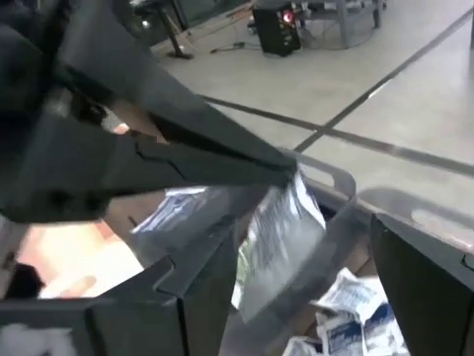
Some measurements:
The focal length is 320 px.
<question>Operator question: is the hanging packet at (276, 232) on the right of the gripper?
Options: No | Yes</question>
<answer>No</answer>
